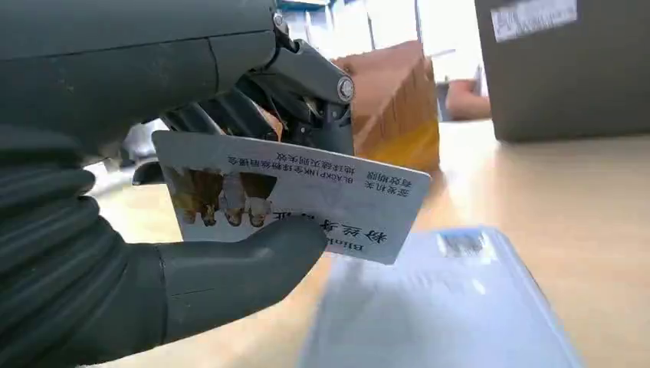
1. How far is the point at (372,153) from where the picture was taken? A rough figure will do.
25cm from the camera.
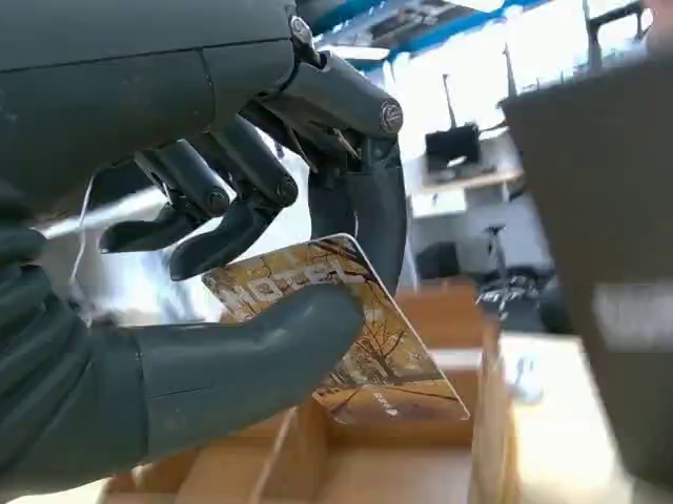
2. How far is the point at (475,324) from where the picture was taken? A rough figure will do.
24cm from the camera.
